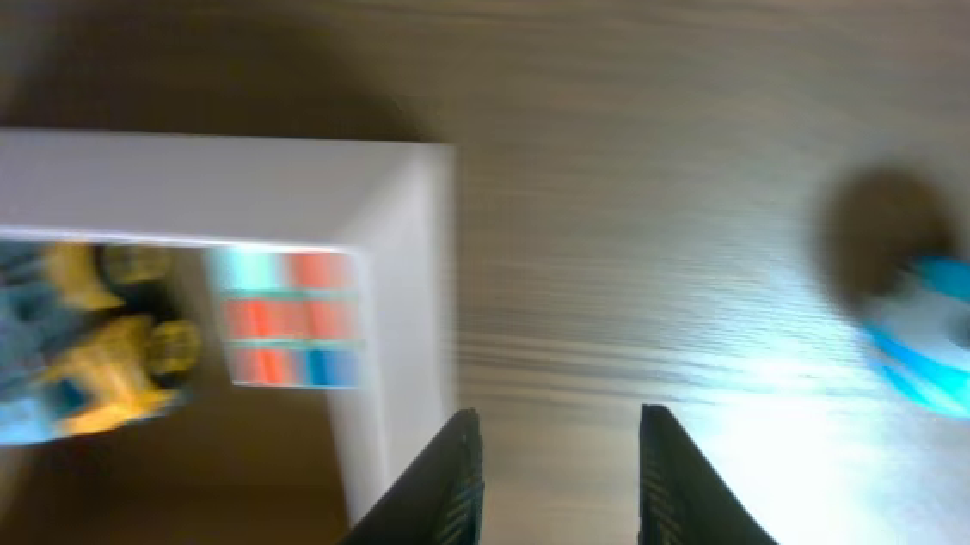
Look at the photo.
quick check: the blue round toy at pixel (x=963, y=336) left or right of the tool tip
right
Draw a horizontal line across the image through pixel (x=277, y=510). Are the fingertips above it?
yes
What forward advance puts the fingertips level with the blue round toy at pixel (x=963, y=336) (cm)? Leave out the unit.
8.6
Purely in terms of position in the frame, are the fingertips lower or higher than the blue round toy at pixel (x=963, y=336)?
lower
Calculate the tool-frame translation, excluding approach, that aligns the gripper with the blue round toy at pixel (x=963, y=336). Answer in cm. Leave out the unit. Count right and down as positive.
[14.2, 3.9]
